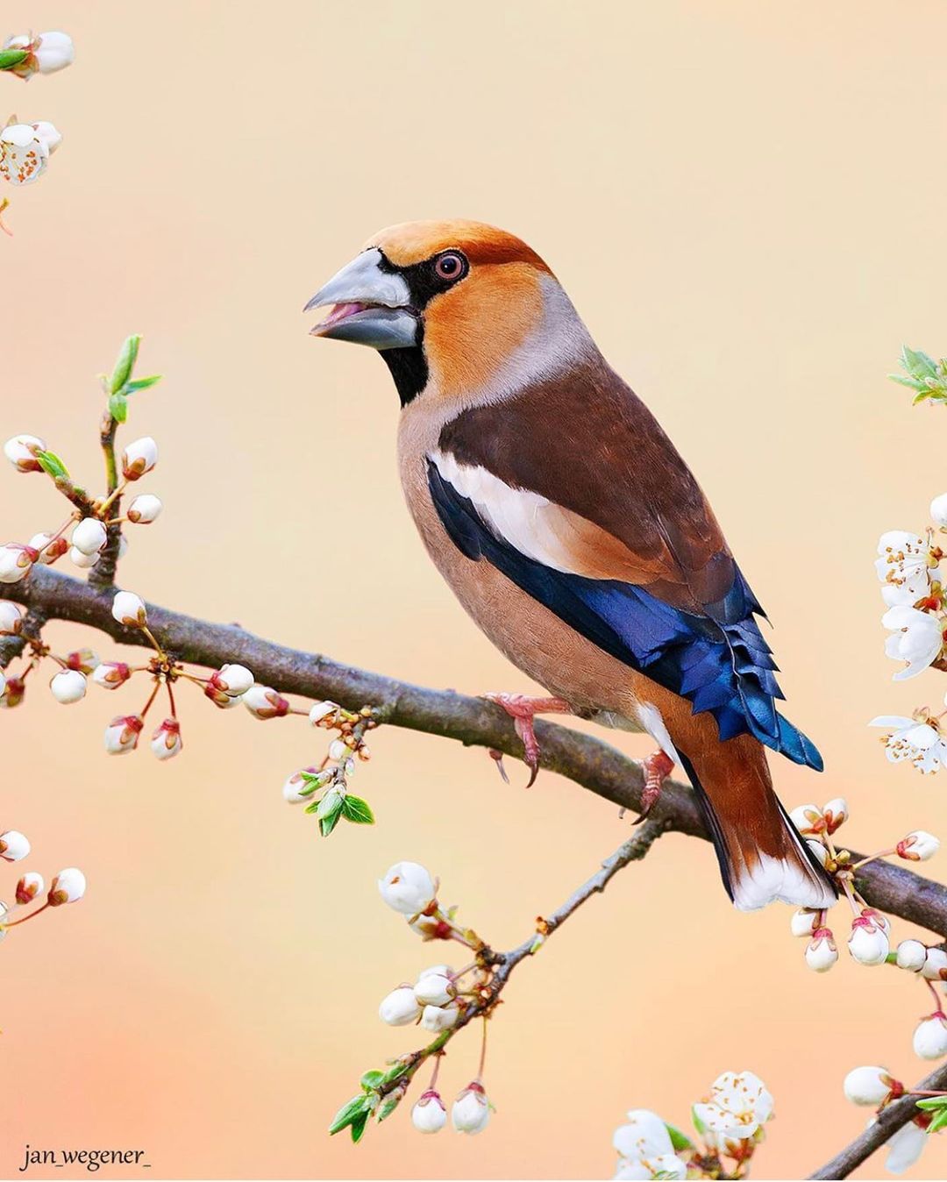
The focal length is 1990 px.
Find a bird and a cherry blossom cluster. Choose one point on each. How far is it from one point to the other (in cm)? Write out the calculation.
Bird: pixel (574, 530), depth ≈ 41.2 cm
Cherry blossom cluster: pixel (430, 1013), depth ≈ 33.8 cm
Gap across the image ≈ 8.9 cm
Depth gap = 41.2 - 33.8 = 7.4 cm
Straight-line distance = √(gap across the image² + depth gap²) = √(8.9² + 7.4²) = 11.6 cm
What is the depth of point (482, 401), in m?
0.447
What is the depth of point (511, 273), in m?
0.455
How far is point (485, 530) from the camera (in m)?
0.425
